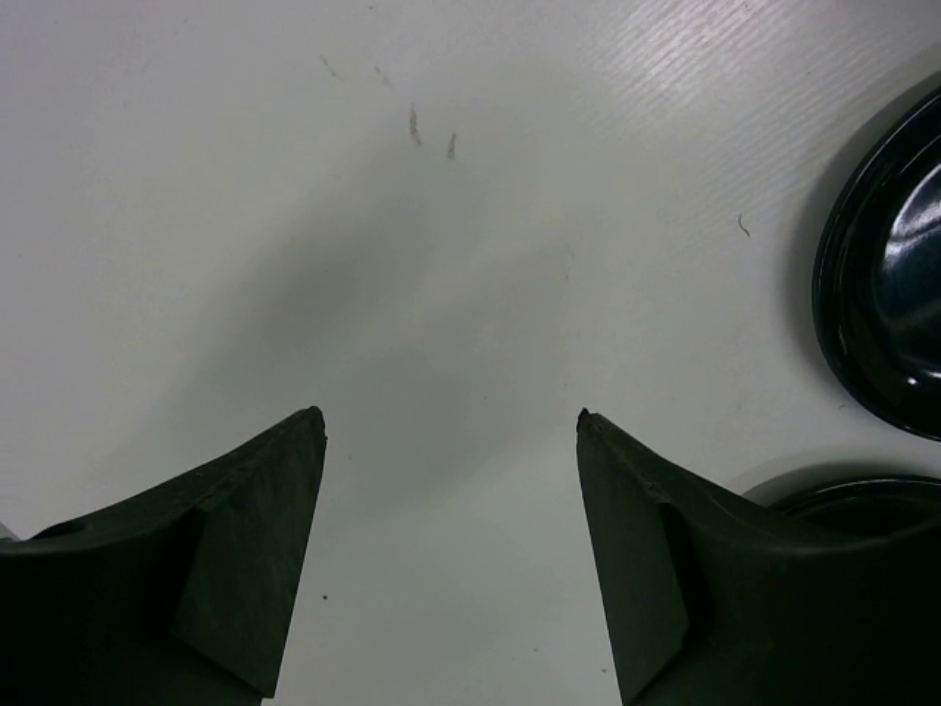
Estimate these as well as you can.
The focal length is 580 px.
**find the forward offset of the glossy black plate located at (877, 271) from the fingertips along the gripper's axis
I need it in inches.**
3.2 in

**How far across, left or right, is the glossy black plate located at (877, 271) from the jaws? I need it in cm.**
Right 16.1 cm

